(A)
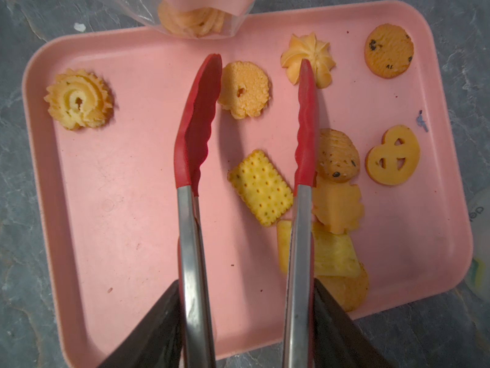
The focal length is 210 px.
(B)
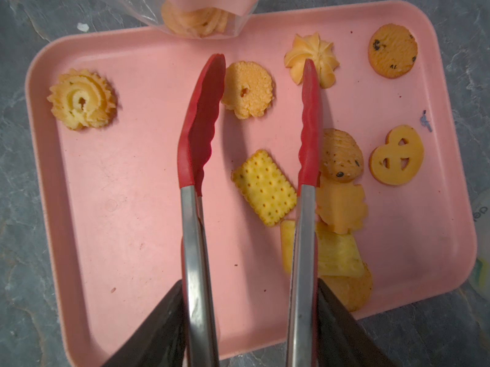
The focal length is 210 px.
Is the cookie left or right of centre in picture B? right
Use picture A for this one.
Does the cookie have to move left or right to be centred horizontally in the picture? left
